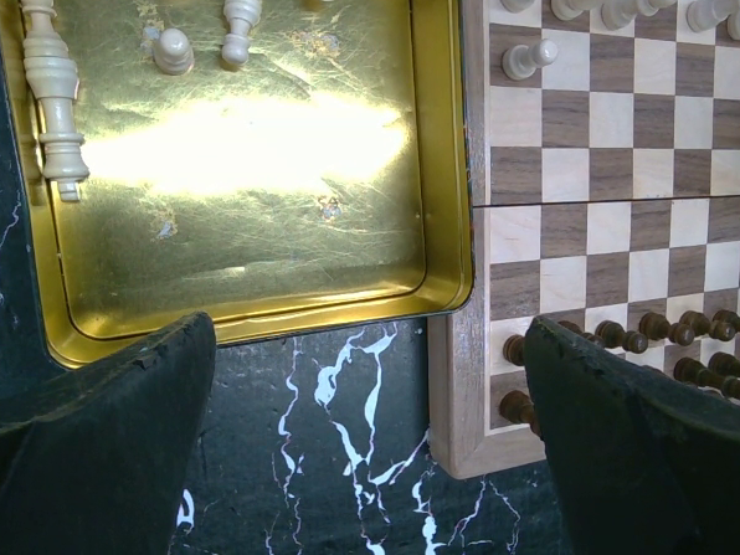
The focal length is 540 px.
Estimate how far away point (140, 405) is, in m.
0.101
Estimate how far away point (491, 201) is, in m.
0.268
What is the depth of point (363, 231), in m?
0.269
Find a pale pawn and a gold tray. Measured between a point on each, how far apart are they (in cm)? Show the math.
Pale pawn: at (527, 58), depth ≈ 25.4 cm
Gold tray: at (271, 214), depth ≈ 25.3 cm
Gap across the image ≈ 14.2 cm
Depth gap = 25.4 − 25.3 = 0.1 cm
Total distance = √(gap across the image² + depth gap²) = √(14.2² + 0.1²) = 14.2 cm
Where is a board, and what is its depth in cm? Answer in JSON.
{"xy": [647, 170], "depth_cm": 30.1}
